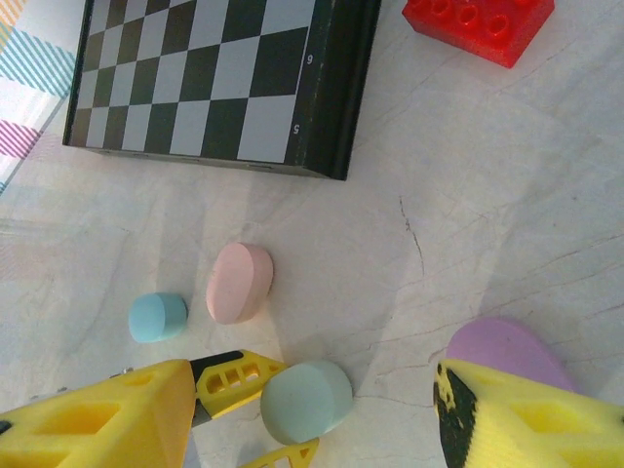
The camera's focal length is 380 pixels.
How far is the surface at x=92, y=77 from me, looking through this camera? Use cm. Roughly 39.6 centimetres
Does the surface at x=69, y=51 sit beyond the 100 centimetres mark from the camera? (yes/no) No
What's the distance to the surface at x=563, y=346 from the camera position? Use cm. Roughly 16.6 centimetres
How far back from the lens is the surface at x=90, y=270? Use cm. Roughly 45.2 centimetres
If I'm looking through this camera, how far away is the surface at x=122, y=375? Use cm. Roughly 8.1 centimetres
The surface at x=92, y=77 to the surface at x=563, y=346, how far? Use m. Roughly 0.460 metres
